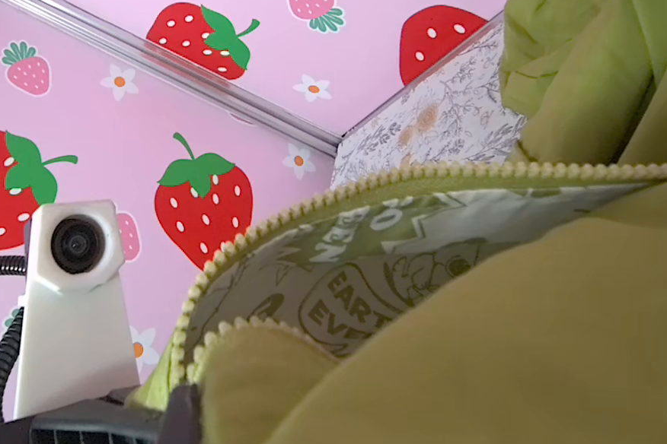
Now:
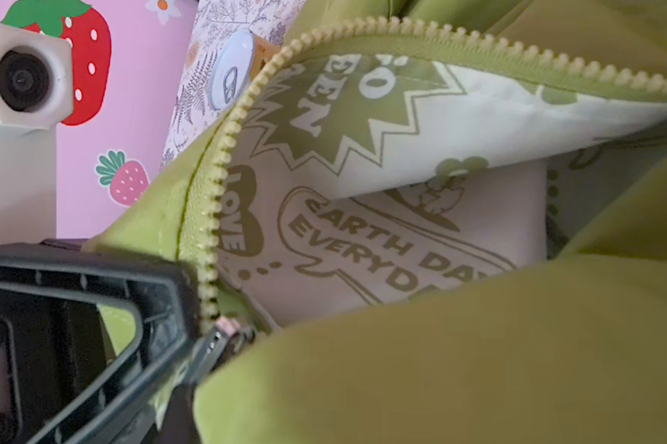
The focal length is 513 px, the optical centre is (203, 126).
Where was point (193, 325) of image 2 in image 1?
moved
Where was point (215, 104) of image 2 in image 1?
hidden
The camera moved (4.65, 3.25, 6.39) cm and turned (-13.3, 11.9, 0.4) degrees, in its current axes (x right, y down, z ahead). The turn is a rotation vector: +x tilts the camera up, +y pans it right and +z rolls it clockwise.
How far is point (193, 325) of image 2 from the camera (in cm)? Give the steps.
Match in image 1: it moved, so can't triangulate
Depth ≈ 10.8 cm
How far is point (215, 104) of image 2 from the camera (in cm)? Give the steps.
Match in image 1: hidden, so can't triangulate
Depth ≈ 46.7 cm
